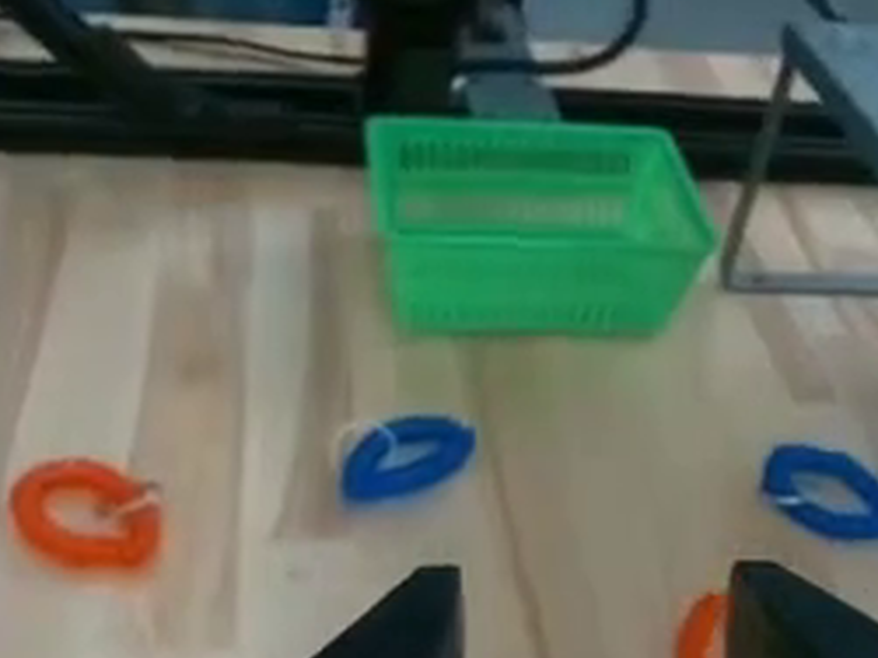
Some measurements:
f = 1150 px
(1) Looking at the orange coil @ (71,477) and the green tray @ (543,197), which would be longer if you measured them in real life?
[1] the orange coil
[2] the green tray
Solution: 2
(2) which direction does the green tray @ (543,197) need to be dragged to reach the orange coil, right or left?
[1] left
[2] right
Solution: 1
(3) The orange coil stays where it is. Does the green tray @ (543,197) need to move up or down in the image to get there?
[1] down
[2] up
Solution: 1
